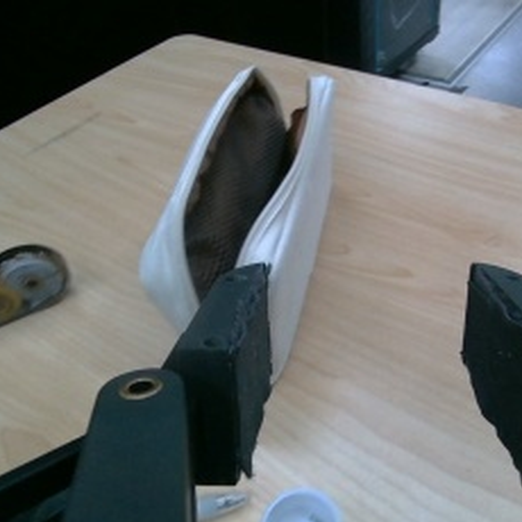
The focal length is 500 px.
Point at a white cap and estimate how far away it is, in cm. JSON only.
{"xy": [302, 516], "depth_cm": 15.9}
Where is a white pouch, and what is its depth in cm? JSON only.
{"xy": [243, 212], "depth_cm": 30.0}
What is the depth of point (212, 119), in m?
0.28
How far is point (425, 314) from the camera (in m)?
0.32
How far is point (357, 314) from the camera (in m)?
0.32
